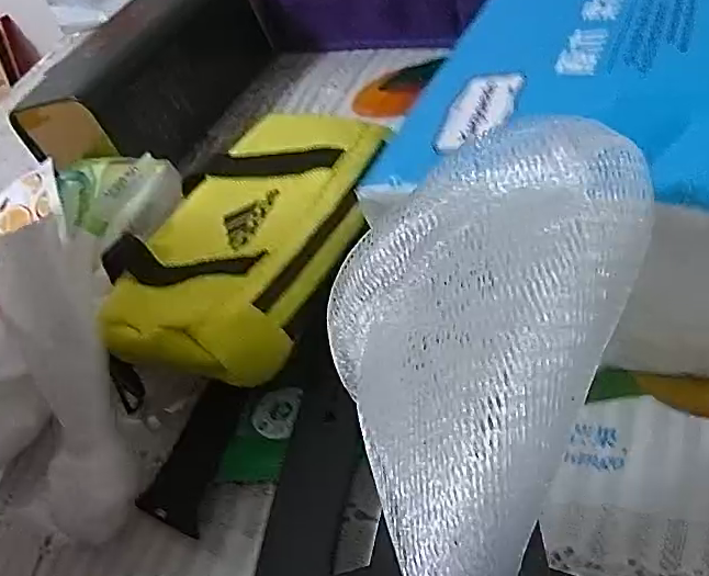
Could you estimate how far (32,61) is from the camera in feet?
2.91

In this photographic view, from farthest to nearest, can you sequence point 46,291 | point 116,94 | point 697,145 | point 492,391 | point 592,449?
point 116,94
point 46,291
point 592,449
point 697,145
point 492,391

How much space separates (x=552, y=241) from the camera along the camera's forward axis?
0.301 ft

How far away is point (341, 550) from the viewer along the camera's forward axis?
0.494 feet

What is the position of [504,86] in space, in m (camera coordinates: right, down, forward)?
(0.034, -0.048, 0.152)

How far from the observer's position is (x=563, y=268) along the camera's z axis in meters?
0.09

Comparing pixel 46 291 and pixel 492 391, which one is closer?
pixel 492 391

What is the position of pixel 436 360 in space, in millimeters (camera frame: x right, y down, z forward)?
(11, 10, 93)

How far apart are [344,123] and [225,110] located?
131 millimetres

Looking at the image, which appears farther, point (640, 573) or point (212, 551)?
point (212, 551)

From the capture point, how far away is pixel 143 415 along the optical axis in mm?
203

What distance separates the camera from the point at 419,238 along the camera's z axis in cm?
10.1

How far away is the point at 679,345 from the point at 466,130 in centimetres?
6.8

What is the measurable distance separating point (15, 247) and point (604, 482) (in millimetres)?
157

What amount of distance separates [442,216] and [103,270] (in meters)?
0.14

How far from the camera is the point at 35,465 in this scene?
0.697 feet

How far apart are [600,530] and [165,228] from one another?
0.536 feet

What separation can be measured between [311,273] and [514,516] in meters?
0.10

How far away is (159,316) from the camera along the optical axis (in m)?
0.18

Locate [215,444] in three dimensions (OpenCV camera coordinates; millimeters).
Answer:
(-39, 42, 180)

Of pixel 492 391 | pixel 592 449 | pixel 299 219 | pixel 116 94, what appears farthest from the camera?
pixel 116 94

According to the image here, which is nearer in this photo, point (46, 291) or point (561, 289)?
point (561, 289)

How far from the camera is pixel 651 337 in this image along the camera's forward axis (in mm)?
142
